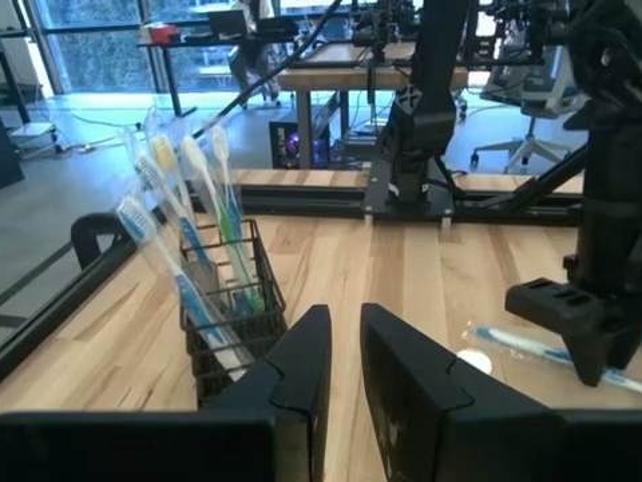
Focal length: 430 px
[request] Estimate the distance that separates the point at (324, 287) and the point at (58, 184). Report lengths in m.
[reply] 3.291 meters
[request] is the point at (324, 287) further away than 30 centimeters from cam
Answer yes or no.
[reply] yes
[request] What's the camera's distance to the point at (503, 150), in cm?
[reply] 301.6 centimeters
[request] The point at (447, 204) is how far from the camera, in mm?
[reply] 611 millimeters
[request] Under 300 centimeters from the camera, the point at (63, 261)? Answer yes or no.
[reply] yes
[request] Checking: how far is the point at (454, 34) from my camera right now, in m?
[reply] 0.485 meters
